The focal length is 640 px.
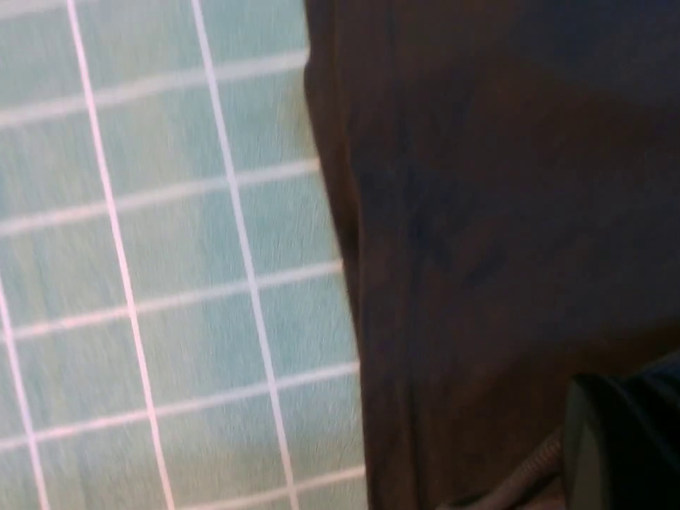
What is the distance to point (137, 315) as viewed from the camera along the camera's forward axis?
0.25 meters

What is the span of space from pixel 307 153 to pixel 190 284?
0.221 ft

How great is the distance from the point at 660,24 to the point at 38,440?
283 millimetres

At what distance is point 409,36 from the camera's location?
0.24 m

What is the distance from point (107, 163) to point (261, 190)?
59 millimetres

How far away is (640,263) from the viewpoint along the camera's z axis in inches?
9.50

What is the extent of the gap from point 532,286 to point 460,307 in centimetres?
2.9

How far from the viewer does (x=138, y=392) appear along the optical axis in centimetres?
25.0

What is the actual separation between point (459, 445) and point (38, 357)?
16.5 cm

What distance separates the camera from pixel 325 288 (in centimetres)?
24.8

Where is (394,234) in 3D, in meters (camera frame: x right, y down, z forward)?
(0.021, -0.008, 0.244)

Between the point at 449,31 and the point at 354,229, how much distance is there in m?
0.08

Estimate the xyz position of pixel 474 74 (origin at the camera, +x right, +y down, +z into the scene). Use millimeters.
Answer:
(51, -68, 239)

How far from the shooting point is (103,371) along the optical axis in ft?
0.82

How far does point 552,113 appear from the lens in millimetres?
239

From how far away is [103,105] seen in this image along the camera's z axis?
9.75 inches

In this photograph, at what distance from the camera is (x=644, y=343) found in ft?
0.80

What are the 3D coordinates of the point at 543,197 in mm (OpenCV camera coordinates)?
(78, -22, 241)
